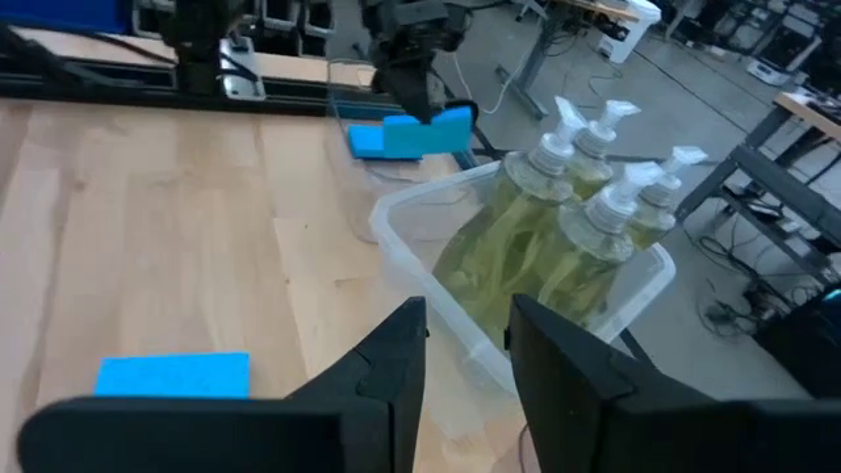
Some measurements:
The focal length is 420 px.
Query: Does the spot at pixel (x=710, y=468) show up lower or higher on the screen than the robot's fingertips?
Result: The spot at pixel (x=710, y=468) is lower in the camera image.
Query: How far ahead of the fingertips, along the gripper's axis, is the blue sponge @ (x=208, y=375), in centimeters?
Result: Something like 18 centimeters.
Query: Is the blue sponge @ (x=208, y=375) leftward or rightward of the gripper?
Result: The blue sponge @ (x=208, y=375)? left.
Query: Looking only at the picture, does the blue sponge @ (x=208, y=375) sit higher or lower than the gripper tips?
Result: The blue sponge @ (x=208, y=375) is lower in the picture.
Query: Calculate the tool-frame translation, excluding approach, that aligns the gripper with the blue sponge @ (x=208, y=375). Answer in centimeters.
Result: You'd move 18 centimeters to the left and 16 centimeters down.
